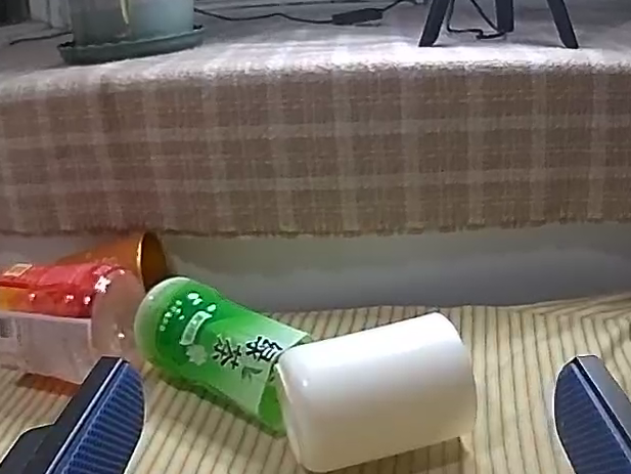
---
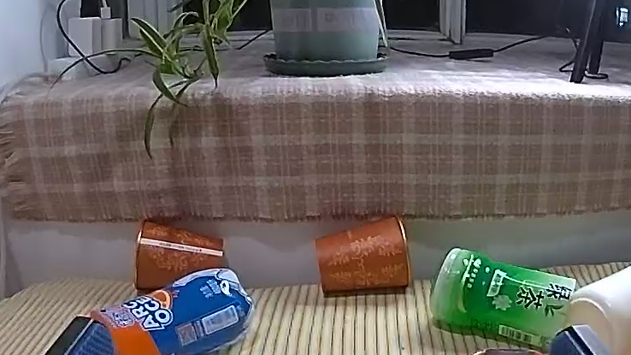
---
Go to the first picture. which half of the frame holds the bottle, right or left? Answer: left
